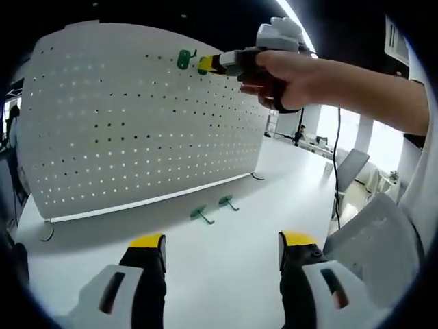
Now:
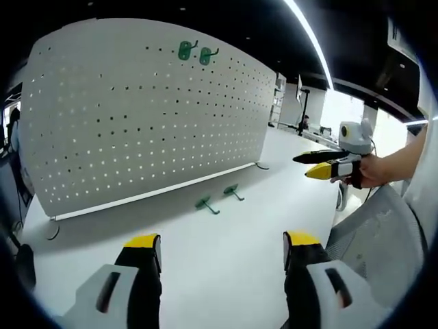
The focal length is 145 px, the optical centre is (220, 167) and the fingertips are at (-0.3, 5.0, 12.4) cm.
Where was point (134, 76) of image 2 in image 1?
[133, 83]
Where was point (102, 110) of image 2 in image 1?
[101, 116]
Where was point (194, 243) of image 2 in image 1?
[189, 252]
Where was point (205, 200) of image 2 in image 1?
[200, 210]
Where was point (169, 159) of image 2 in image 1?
[165, 168]
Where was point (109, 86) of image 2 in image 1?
[108, 91]
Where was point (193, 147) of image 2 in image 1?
[189, 157]
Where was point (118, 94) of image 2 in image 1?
[116, 100]
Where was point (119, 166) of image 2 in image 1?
[115, 172]
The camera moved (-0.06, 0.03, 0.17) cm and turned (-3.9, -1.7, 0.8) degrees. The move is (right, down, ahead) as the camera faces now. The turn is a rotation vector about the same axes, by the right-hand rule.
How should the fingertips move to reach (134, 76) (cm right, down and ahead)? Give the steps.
In image 1: (133, 83)
Lens distortion: too large to triangulate
Estimated depth ~ 17.8 cm
Right of the camera ~ -14.7 cm
Down from the camera ~ -15.5 cm
Offset = (right, down, depth) - fingertips = (-14.7, -15.5, 17.8) - (-0.3, 5.0, 12.4) = (-14.4, -20.5, 5.4) cm
Is that point where the fingertips would close? no
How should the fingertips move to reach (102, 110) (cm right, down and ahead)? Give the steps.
In image 1: (101, 116)
Lens distortion: too large to triangulate
Estimated depth ~ 16.7 cm
Right of the camera ~ -19.5 cm
Down from the camera ~ -9.4 cm
Offset = (right, down, depth) - fingertips = (-19.5, -9.4, 16.7) - (-0.3, 5.0, 12.4) = (-19.2, -14.4, 4.3) cm
Is that point where the fingertips would close? no
